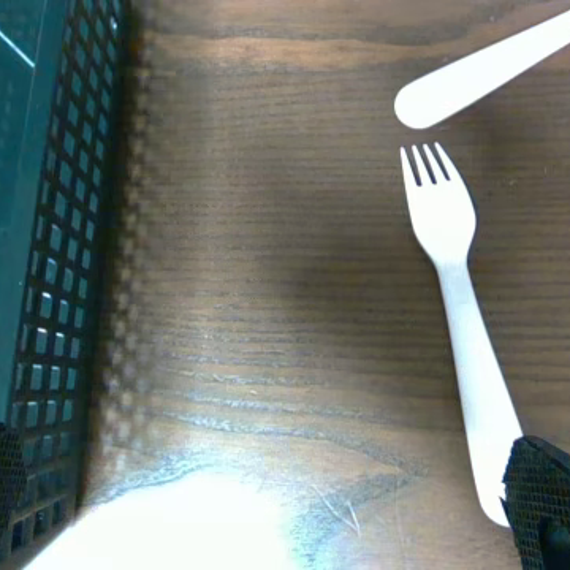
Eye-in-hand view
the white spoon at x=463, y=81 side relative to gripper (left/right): right
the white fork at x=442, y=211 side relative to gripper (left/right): right
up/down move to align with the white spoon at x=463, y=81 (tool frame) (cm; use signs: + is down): -5.8
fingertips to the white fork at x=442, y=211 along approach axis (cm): 13.6
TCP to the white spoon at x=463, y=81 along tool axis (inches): 7.0
